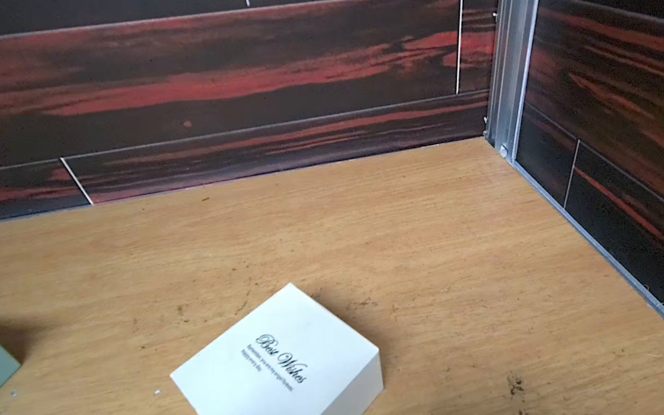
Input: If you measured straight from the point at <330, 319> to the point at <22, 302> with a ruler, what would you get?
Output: approximately 10.7 in
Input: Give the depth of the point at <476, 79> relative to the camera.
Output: approximately 18.2 in
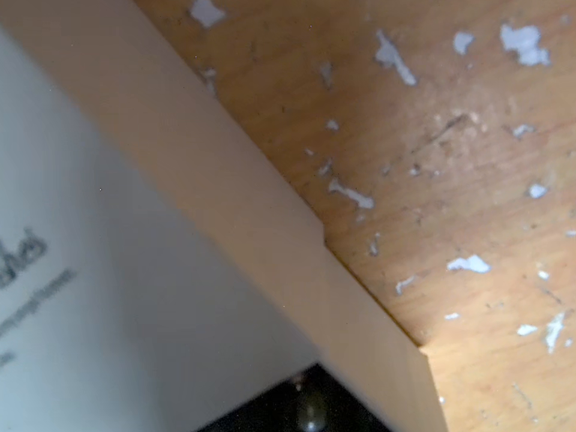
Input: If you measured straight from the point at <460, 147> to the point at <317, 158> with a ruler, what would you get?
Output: approximately 1.2 in
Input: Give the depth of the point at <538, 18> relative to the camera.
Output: approximately 2.8 in
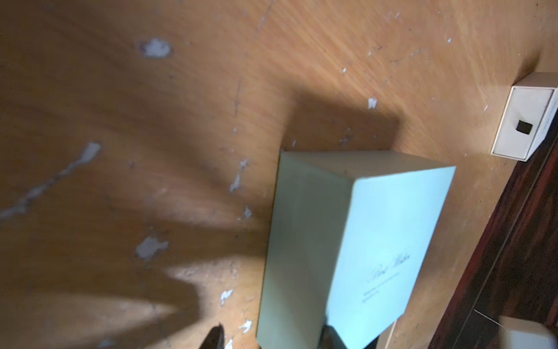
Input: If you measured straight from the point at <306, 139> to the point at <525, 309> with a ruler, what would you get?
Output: approximately 26.9 in
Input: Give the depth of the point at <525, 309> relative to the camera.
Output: approximately 20.3 in
